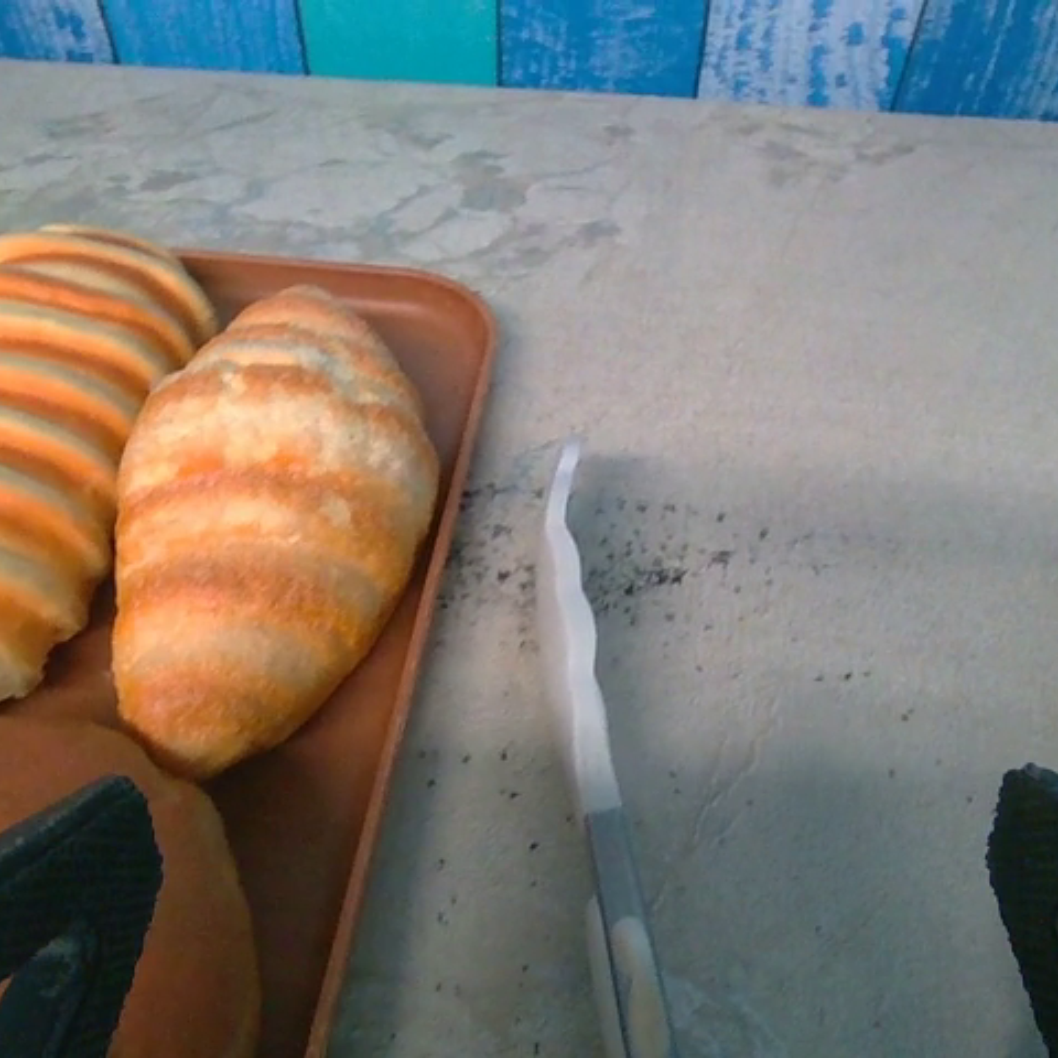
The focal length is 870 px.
the croissant grip opening: 2.6 in
the croissant actual length: 3.8 in
distance camera to the croissant: 6.6 in
